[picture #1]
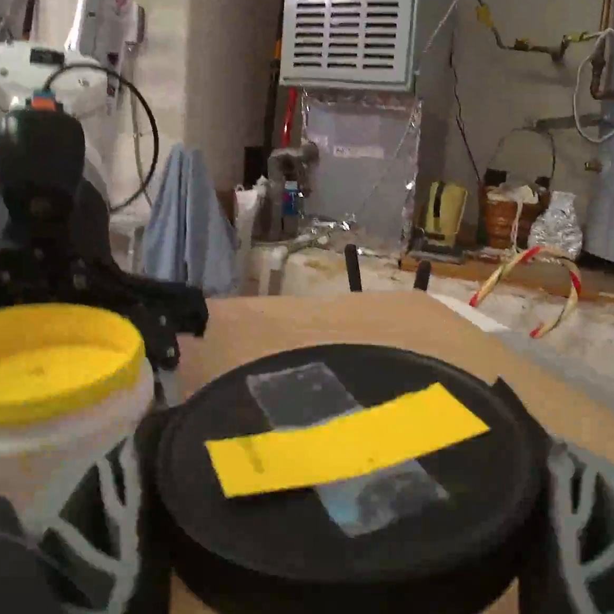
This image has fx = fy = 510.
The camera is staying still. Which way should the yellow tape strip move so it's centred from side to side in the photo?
left
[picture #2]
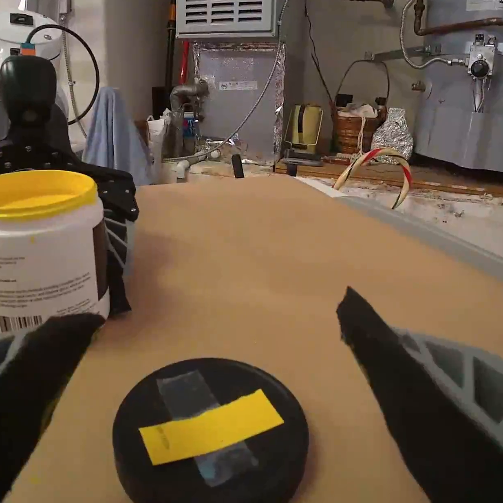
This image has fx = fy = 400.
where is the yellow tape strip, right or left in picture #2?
left
